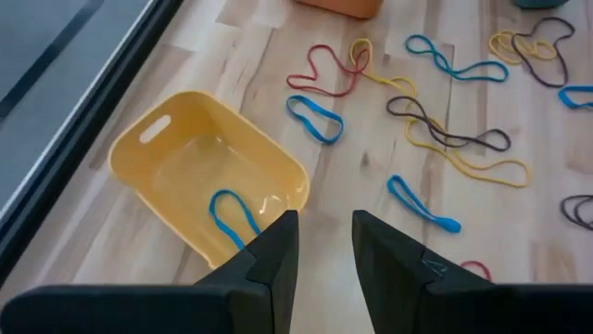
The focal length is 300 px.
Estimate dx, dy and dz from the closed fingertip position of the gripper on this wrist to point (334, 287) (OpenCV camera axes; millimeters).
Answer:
(21, 85, 156)

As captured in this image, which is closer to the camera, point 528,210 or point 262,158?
point 262,158

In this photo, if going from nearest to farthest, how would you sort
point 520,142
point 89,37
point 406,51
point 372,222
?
point 372,222 < point 520,142 < point 406,51 < point 89,37

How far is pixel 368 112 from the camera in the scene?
0.34m

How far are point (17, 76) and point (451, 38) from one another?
178.2cm

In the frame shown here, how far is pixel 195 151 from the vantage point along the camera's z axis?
0.30 metres

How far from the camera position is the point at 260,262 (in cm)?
6.8

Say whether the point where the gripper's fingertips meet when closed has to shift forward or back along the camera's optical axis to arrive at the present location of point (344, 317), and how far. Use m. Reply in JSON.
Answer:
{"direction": "forward", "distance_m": 0.147}

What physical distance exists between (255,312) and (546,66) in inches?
19.29

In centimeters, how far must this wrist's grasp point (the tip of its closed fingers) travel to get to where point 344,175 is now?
20.2

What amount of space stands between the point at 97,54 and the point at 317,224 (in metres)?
1.62

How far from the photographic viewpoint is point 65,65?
4.537ft

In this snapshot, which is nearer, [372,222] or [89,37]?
[372,222]

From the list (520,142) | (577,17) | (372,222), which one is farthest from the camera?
(577,17)

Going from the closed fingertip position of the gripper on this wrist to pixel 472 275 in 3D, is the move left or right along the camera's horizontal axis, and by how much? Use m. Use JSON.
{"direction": "right", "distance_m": 0.025}

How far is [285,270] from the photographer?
0.238 feet

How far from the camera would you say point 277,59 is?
1.192ft

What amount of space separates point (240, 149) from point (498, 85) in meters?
0.32

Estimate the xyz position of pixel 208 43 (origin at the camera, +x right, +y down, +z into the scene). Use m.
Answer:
(-0.111, -0.156, 0.368)

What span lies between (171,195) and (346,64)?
0.25 m

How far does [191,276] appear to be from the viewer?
10.38 inches

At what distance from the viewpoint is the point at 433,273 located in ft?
0.20

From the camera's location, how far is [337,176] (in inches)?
12.09

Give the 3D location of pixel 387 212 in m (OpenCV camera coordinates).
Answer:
(0.087, 0.042, 0.295)

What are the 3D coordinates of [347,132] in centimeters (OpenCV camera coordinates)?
(5.3, -4.1, 32.8)

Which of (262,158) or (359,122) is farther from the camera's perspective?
(359,122)

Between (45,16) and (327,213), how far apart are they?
195.4cm
